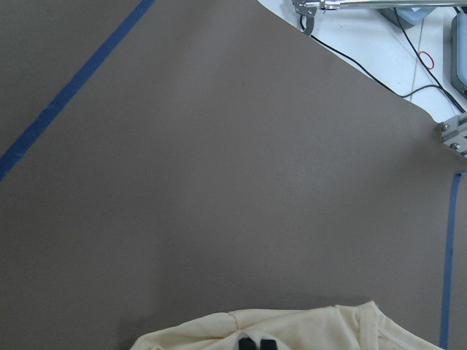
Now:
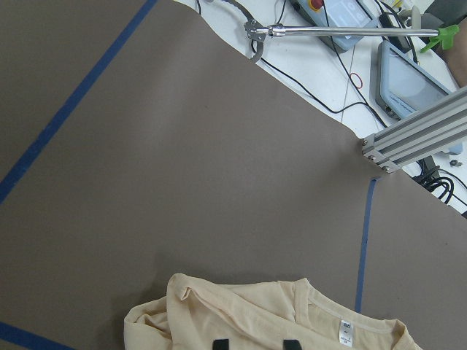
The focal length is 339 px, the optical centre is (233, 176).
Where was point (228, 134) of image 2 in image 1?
[270, 117]
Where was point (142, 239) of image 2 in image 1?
[158, 246]
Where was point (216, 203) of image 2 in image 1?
[254, 202]
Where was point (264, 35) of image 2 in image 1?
[315, 9]
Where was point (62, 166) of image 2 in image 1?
[62, 154]
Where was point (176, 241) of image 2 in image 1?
[202, 249]
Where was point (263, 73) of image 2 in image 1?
[315, 44]
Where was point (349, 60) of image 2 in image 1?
[416, 36]
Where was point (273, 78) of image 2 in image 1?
[327, 50]
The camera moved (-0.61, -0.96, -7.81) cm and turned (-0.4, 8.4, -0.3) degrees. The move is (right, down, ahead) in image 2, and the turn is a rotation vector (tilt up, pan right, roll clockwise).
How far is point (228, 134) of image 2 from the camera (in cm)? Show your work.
Same point in image 1: (270, 117)
Lens distortion: small
Corrected for the turn = (270, 117) rotated by (0.4, -8.4, 0.3) degrees = (220, 115)
Disparity in y = 115 - 134 = -19 px
Pixels from centre = 115 - 176 = -61 px
Depth = (focal length · move down - pixels from centre · move ahead) / disparity = (339 · (-0.96) - (-61) · (-7.81)) / (-19) = (-325.44 - 476.41) / (-19) = -801.85 / (-19) = 42.2 cm
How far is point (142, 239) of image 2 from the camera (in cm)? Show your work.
Same point in image 1: (158, 246)
Lens distortion: small
Corrected for the turn = (158, 246) rotated by (0.4, -8.4, 0.3) degrees = (103, 246)
Disparity in x = 103 - 142 = -39 px
Pixels from centre = 103 - 233 = -130 px
Depth = (focal length · move right - pixels from centre · move ahead) / disparity = (339 · (-0.61) - (-130) · (-7.81)) / (-39) = (-206.79 - 1015.3) / (-39) = -1222.09 / (-39) = 31.3 cm
